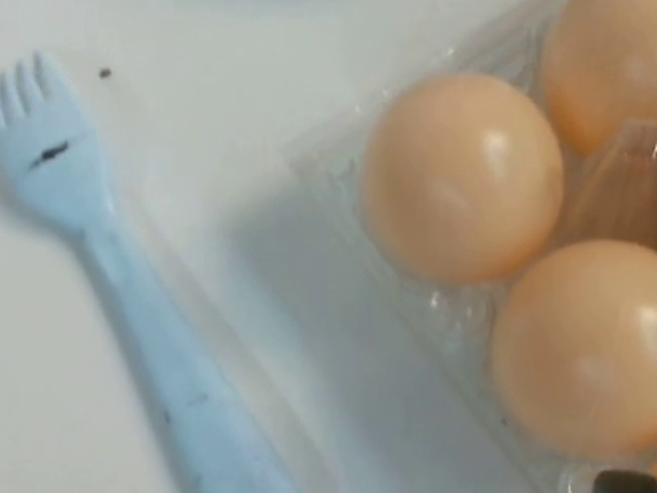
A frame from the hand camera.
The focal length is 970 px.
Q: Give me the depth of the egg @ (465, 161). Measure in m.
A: roughly 0.200 meters
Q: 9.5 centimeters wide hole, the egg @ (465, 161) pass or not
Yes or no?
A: yes
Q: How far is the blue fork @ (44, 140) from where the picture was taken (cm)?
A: roughly 26.5 centimeters
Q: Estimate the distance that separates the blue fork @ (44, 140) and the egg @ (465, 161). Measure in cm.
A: roughly 13.1 centimeters
